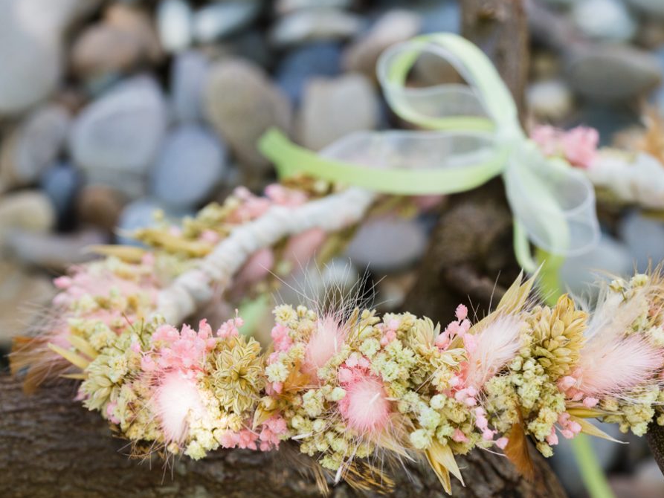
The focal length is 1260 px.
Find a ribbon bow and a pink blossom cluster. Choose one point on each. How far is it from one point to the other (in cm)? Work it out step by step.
Ribbon bow: pixel (456, 149), depth ≈ 41.0 cm
Pink blossom cluster: pixel (568, 144), depth ≈ 40.6 cm
Gap across the image ≈ 3.6 cm
Depth gap = 41.0 - 40.6 = 0.4 cm
Total distance = √(gap across the image² + depth gap²) = √(3.6² + 0.4²) = 3.6 cm
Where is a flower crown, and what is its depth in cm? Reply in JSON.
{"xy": [421, 360], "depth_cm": 29.0}
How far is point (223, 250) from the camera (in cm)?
37.4
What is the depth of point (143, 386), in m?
0.303
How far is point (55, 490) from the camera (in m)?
0.334
